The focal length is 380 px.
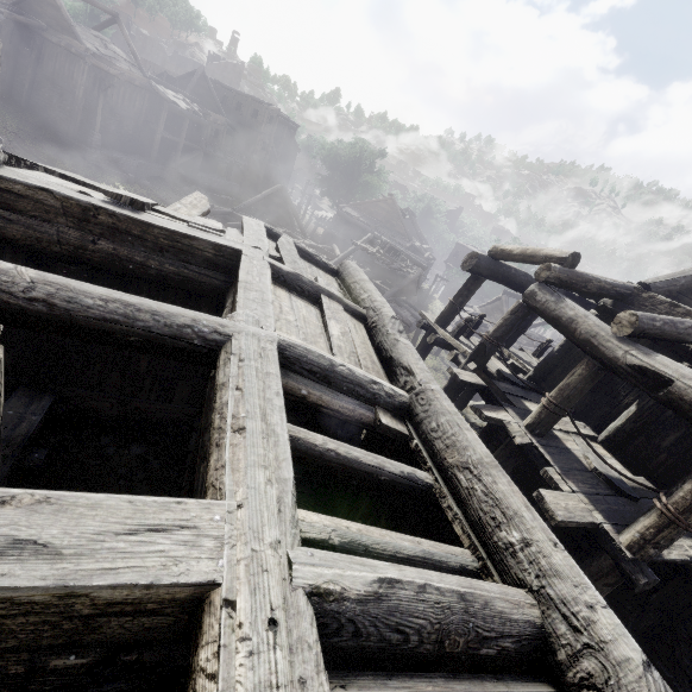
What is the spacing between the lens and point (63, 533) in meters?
1.44

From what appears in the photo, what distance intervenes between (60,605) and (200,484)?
3.75 ft

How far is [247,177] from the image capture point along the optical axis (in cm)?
4461

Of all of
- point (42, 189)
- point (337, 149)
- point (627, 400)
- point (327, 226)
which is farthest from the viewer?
point (337, 149)

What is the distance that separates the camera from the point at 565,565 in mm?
2565

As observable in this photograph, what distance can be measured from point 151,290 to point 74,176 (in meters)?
2.14

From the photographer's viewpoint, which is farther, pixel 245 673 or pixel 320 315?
pixel 320 315

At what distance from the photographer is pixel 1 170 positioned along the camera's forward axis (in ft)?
14.4

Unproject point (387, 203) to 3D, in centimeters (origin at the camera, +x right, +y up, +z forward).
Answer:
(465, 1605, 4280)

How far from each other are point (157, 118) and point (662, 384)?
40.0 m

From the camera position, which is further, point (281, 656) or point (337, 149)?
point (337, 149)

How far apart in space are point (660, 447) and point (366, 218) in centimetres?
4001

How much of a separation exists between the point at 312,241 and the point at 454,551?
107 ft

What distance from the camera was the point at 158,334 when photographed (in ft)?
9.92

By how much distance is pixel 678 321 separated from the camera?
6.05m

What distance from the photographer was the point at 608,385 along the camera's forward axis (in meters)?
8.14

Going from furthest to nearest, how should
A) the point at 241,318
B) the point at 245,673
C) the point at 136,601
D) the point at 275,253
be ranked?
1. the point at 275,253
2. the point at 241,318
3. the point at 136,601
4. the point at 245,673

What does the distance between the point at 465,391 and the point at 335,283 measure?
7156 millimetres

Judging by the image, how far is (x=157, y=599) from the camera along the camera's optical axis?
1.47 metres

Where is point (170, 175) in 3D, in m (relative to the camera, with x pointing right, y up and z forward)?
(-15.48, 15.10, 33.72)

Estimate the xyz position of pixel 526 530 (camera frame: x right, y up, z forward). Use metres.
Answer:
(1.31, -1.35, 2.76)

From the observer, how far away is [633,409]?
24.3 ft
